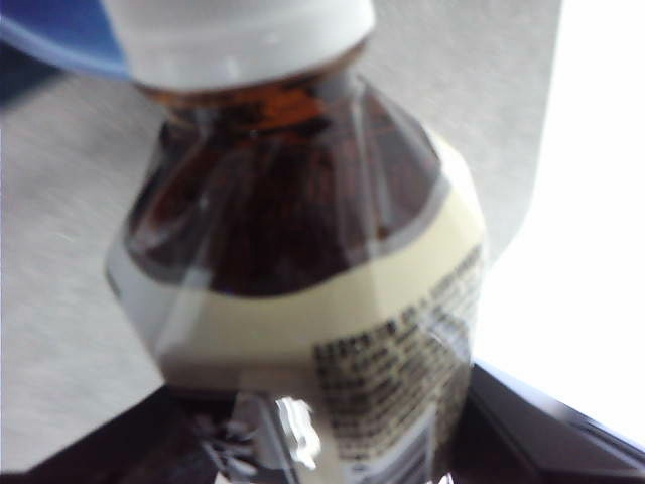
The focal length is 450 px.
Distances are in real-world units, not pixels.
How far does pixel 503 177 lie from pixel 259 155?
61.4cm

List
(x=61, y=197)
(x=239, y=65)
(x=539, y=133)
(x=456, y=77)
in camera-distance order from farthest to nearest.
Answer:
(x=539, y=133)
(x=456, y=77)
(x=61, y=197)
(x=239, y=65)

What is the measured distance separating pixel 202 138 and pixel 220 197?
0.035 feet

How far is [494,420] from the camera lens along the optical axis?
7.9 cm

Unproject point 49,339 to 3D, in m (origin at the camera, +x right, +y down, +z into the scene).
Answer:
(-0.134, 0.047, 0.218)

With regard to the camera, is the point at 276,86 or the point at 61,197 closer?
the point at 276,86

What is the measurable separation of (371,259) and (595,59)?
61.1 centimetres

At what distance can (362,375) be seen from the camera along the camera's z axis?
62 mm

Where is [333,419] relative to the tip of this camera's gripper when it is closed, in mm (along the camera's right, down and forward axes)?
(-1, -4, -58)

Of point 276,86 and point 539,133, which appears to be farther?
point 539,133

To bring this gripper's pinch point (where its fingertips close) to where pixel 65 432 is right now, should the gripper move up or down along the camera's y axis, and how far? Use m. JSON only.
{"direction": "down", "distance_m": 0.073}

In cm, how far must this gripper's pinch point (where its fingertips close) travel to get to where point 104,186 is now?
14.4

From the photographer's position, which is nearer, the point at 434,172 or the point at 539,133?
the point at 434,172

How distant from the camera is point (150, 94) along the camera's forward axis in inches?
7.95

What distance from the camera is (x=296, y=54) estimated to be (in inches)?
2.53

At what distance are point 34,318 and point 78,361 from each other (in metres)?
0.038

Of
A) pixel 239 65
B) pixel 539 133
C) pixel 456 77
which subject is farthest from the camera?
pixel 539 133

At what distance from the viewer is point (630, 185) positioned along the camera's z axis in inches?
24.58

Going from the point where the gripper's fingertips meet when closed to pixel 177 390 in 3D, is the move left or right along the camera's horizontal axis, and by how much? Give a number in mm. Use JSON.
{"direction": "left", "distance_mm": 25}

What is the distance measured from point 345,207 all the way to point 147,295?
3.2cm

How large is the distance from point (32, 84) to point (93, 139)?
31 mm

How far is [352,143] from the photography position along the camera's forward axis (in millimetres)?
69

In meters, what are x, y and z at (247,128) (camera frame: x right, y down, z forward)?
(-0.013, -0.017, 0.069)

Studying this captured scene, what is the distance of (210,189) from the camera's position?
70mm

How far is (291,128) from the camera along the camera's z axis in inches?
2.67

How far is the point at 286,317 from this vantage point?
2.38 inches

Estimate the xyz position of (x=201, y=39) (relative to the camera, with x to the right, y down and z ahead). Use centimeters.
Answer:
(-1.8, -2.8, 6.4)
